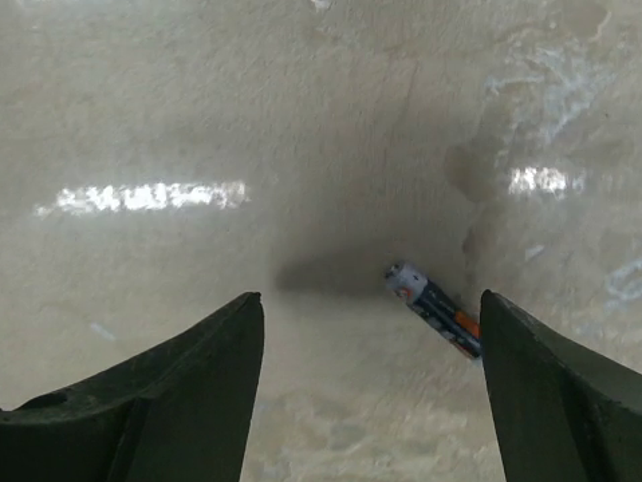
### How much farther from the camera is the point at x=42, y=212 than the point at x=449, y=27?
3.6 cm

### In this picture, how far from the camera is the point at x=593, y=70?
12.4 cm

### What distance is the point at x=287, y=320 from the camera at?
16.8 cm

### Checking: how far is the point at x=496, y=86 from my camera right now?
12.9 cm

### How far off is the point at x=426, y=178 from whoever took this picture?
14.2 cm

### Checking: how far is the point at x=369, y=192 from my camera right now?
14.6 cm

